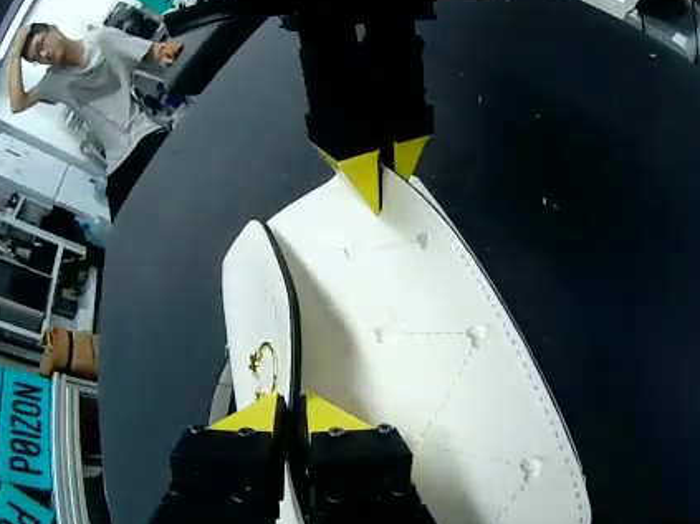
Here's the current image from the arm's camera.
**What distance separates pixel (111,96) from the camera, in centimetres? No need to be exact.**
111 centimetres

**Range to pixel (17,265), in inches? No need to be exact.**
88 inches

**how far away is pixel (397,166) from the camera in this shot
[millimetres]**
168 millimetres

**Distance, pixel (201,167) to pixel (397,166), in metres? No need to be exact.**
0.33 metres

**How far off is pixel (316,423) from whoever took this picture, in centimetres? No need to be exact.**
9 centimetres

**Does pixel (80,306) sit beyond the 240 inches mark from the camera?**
no

